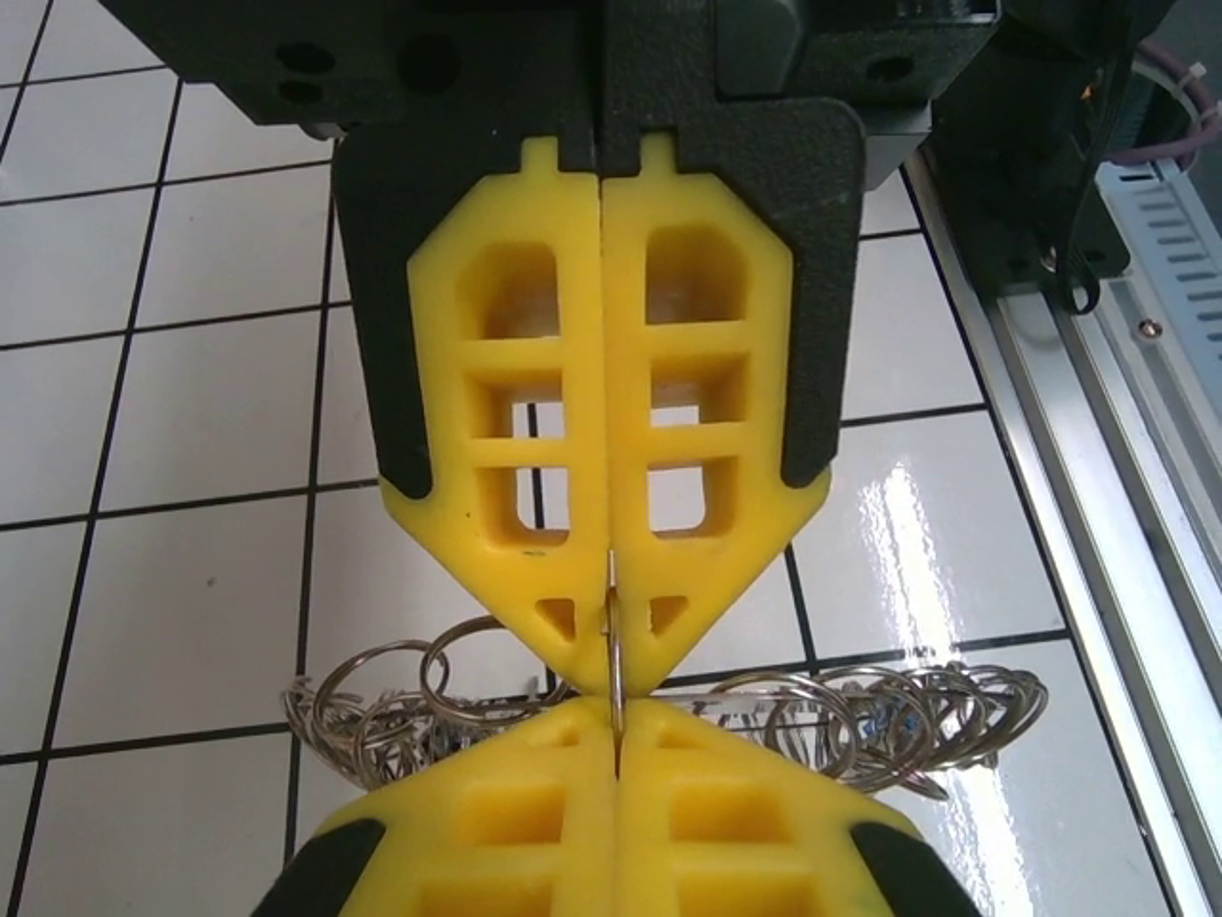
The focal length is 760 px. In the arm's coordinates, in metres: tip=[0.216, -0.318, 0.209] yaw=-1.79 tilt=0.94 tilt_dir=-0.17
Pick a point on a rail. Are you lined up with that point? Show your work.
Rail: at (1129, 383)
Where the gripper would land if it went straight down: (654, 809)
Error right in the image ≈ 0.213 m
Error up in the image ≈ 0.168 m
Image right, in the arm's axes = (cos(yaw), sin(yaw)) = (cos(-1.79), sin(-1.79)) = (-0.217, -0.976)
Image up, in the arm's axes = (-sin(yaw), cos(yaw)) = (0.976, -0.217)
Move = error right × image right + error up × image up = 0.213 × (-0.217, -0.976) + 0.168 × (0.976, -0.217) = (0.118, -0.244) m
Goal = tip + move = (0.216, -0.318) + (0.118, -0.244) = (0.334, -0.562) m
Distance to move = √(0.118² + (-0.244)²) = 0.271 m
Lined up (within 0.02 m)? 0.271 ≥ 0.02, so no
